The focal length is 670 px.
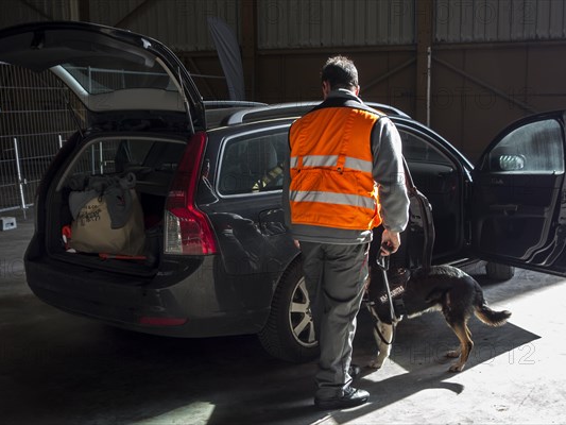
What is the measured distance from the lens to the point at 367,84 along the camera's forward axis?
14332 millimetres

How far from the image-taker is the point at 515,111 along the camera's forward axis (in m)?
13.4

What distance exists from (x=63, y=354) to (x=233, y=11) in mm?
12338

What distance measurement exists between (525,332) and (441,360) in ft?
2.67

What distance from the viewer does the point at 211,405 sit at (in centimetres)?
360

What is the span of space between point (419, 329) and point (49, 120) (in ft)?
31.2

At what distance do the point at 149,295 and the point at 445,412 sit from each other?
1667mm

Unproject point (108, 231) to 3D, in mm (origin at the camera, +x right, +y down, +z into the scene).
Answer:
(-1069, 114, 4119)

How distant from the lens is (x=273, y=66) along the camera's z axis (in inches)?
595

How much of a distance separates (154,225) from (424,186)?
83.4 inches

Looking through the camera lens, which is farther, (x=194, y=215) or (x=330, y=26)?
(x=330, y=26)

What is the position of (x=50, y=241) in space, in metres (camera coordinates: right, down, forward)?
(-1.52, 0.19, 4.40)

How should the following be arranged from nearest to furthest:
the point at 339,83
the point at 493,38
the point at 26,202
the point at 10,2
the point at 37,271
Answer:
the point at 339,83 → the point at 37,271 → the point at 26,202 → the point at 493,38 → the point at 10,2

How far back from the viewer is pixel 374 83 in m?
14.3

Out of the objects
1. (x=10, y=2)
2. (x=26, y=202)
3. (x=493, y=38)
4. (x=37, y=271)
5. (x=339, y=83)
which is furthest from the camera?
(x=10, y=2)

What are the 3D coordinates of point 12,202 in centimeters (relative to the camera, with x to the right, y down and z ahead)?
(-446, -17, 1105)

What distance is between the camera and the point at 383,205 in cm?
335

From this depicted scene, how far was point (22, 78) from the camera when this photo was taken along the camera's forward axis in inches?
647

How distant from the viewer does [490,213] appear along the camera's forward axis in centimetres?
490

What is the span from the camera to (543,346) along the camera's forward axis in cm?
434

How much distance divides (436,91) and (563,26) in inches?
104

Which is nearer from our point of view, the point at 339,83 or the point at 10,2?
the point at 339,83
